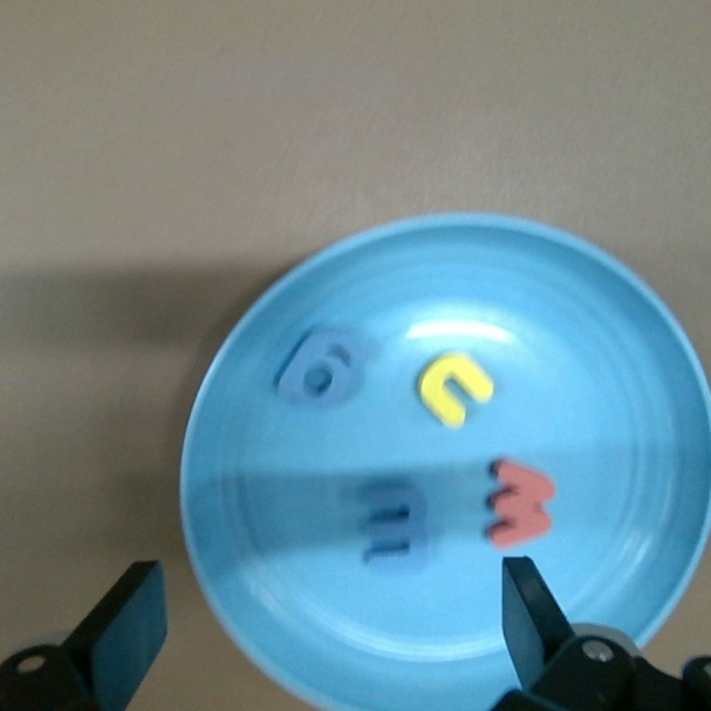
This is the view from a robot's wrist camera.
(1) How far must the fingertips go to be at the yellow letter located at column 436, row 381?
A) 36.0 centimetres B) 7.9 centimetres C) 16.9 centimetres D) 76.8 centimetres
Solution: B)
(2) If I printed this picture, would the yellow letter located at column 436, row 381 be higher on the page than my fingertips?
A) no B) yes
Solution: B)
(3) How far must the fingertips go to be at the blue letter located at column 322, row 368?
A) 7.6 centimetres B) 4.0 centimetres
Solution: A)
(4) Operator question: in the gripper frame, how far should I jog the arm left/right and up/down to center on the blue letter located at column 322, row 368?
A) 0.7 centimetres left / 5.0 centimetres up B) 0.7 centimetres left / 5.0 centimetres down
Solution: A)
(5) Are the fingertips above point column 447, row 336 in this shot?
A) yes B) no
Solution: B)
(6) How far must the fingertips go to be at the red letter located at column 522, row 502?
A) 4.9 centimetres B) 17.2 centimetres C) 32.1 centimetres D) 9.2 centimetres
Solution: D)
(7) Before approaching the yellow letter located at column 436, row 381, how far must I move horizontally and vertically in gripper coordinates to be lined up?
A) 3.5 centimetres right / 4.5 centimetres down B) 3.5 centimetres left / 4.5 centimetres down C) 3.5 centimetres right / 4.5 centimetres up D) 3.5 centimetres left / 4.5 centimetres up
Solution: C)
